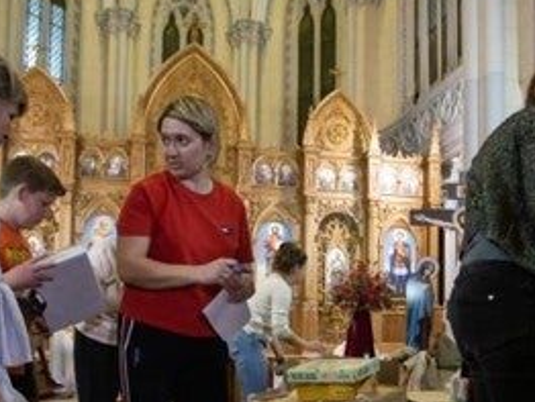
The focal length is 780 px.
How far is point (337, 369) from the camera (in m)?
1.650
